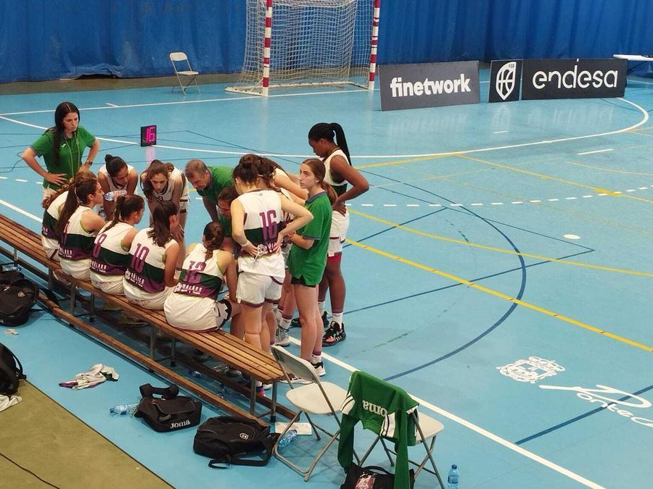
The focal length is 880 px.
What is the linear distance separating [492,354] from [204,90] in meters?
14.9

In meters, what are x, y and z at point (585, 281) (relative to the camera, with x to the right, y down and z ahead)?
(2.78, 0.40, 9.56)

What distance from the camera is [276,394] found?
623cm

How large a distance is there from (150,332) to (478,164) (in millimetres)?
8638

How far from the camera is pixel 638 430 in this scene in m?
6.49

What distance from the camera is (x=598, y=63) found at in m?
22.9

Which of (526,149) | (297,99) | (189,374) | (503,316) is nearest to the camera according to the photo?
(189,374)

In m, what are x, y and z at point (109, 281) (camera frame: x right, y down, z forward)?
(-1.76, 0.30, 7.11)

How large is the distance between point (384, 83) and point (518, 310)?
1129 centimetres

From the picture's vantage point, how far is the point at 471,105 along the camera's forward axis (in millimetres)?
21104

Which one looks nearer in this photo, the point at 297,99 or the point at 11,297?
the point at 11,297

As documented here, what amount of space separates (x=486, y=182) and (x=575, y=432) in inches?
299

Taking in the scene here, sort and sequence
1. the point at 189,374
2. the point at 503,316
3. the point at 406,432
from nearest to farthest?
the point at 406,432 < the point at 189,374 < the point at 503,316

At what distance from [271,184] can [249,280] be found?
75cm

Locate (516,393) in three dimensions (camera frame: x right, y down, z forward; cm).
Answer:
(148, 116, 695)

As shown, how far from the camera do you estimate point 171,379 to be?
667 cm

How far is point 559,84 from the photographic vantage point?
22569 mm

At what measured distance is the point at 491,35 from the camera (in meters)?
28.9

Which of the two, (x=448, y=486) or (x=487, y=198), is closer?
(x=448, y=486)

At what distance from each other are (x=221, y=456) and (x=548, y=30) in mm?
25276

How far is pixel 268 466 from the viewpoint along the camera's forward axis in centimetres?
574

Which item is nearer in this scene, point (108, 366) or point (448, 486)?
point (448, 486)

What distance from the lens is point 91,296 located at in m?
7.82
